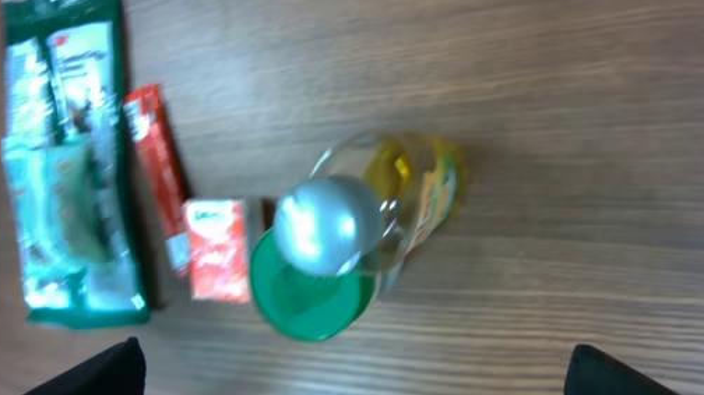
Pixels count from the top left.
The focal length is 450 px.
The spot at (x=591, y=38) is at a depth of 24.7 cm.
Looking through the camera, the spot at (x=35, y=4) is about 39.5 cm away.
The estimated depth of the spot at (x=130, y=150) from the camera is 37.7 cm.
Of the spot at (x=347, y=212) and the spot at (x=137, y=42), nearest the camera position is the spot at (x=347, y=212).
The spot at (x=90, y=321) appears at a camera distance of 39.8 cm.
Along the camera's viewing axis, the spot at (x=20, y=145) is 40.3 cm out.
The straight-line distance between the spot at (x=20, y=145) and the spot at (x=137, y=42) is 15.1 cm.
